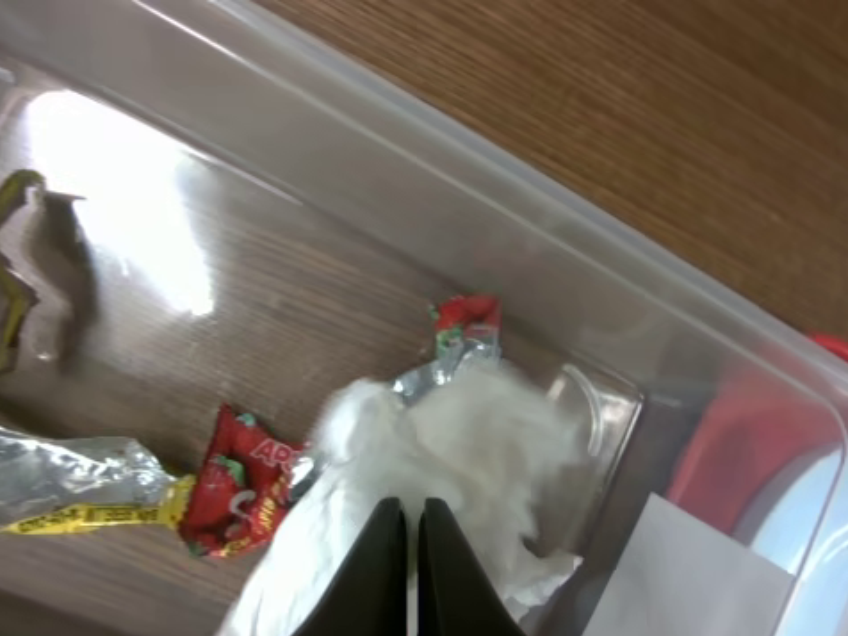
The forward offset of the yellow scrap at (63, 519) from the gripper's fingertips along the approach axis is 4.4 centimeters.
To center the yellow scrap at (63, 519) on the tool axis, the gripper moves 9.5 centimeters left and 4.3 centimeters down.
